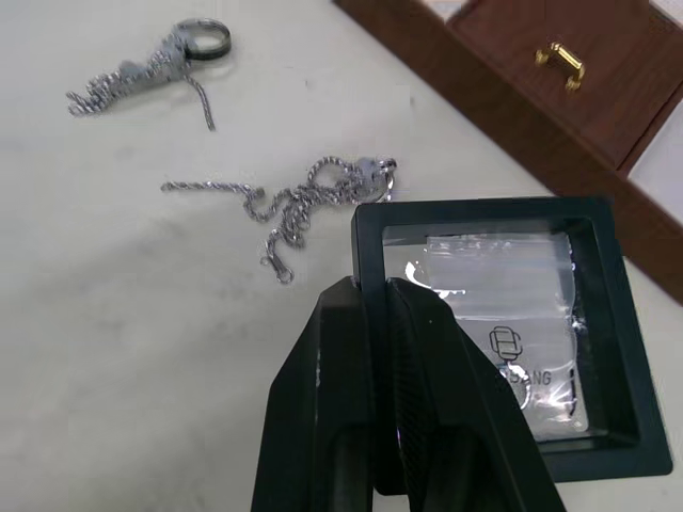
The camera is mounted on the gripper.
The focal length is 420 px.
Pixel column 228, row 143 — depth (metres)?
roughly 0.158m
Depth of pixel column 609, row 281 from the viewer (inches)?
roughly 4.0in
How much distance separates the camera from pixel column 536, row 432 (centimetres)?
roughly 9.9cm
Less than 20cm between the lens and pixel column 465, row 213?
yes
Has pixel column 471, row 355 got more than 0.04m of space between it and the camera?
yes
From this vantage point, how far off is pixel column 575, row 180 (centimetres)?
roughly 16.4cm
